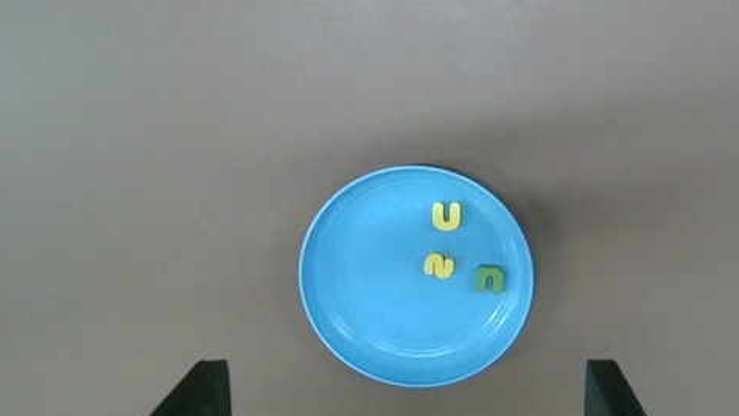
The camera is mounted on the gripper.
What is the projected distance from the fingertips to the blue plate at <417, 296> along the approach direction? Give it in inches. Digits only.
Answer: 14.1
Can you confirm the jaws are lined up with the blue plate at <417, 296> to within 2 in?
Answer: No
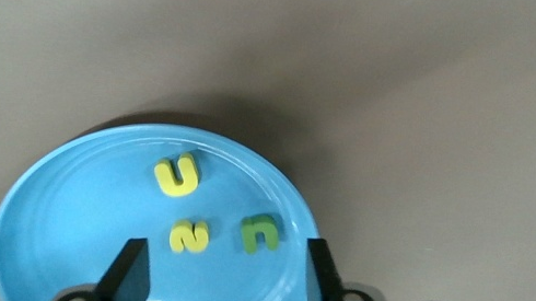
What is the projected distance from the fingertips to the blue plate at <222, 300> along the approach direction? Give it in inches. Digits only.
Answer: 5.1
